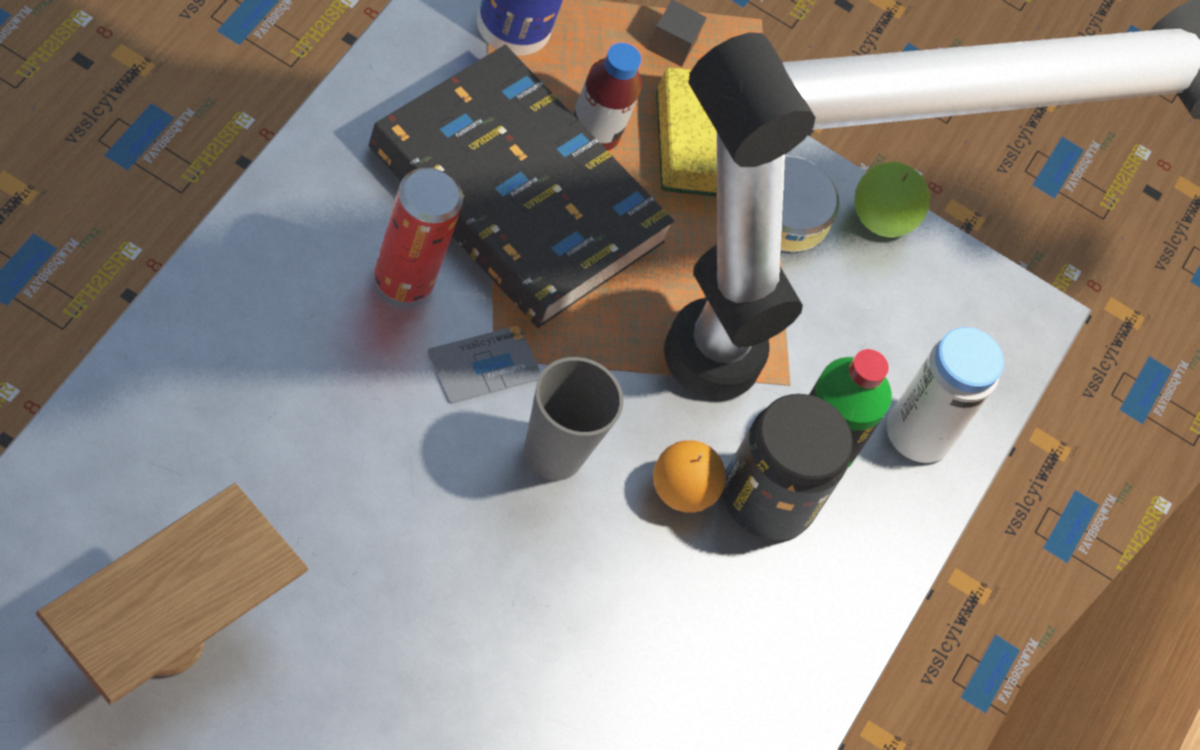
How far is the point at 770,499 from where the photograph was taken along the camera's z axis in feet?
7.316

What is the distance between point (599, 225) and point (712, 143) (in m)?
0.144

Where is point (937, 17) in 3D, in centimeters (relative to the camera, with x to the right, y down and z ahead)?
(42.3, -44.9, 343.7)

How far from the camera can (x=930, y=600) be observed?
3.010 metres

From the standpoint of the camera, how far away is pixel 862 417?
7.393 ft

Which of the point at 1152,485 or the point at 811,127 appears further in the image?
the point at 1152,485

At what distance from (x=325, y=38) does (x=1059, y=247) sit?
0.912 meters

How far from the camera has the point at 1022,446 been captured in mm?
3141

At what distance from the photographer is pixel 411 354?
229.8cm

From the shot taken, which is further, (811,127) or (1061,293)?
(1061,293)

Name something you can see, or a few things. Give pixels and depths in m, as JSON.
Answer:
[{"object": "block", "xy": [676, 33], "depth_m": 2.488}, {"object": "bottle", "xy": [610, 94], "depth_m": 2.377}]

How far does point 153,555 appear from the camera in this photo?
2.051 metres

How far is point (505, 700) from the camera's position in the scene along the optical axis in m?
2.160

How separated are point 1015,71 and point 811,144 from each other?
0.475 metres

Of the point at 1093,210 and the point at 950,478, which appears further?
the point at 1093,210

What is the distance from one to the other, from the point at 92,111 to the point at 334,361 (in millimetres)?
917

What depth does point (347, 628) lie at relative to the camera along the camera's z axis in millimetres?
2159

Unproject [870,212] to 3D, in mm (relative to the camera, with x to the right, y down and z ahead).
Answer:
(241, -145, 2436)
